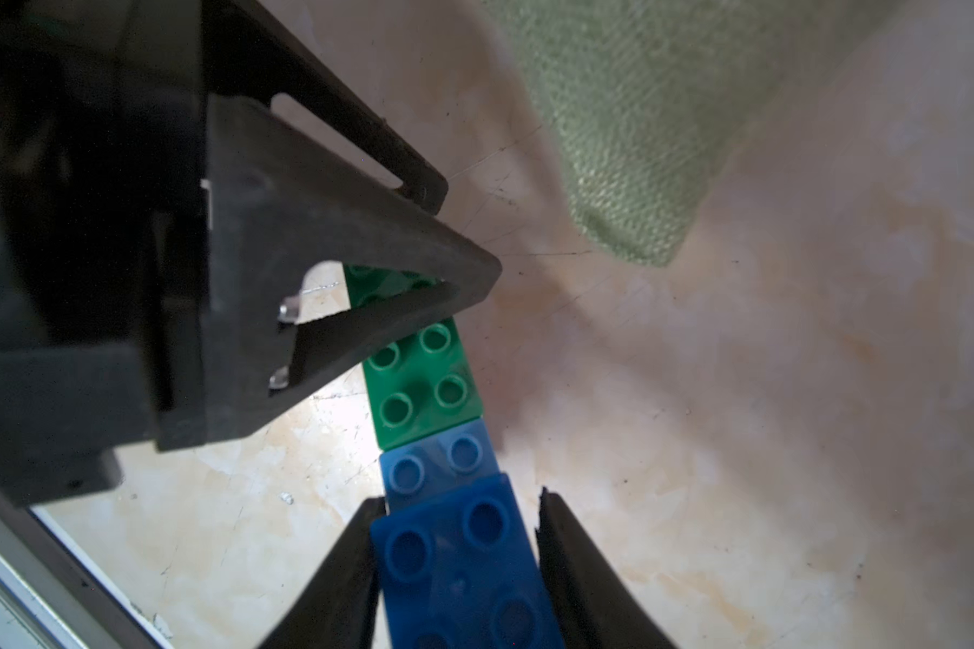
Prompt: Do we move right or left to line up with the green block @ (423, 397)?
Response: left

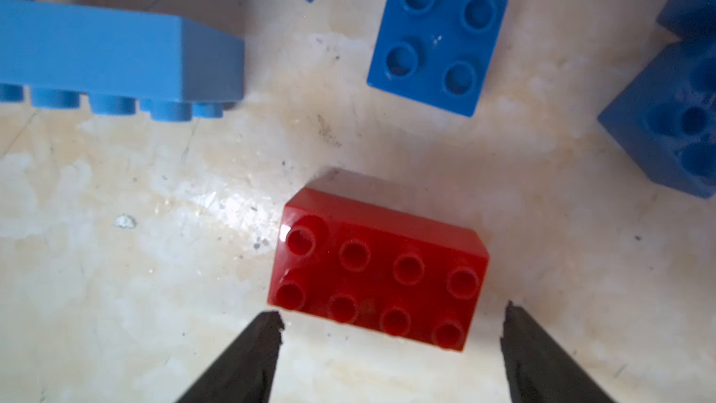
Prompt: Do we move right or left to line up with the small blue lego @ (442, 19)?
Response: right

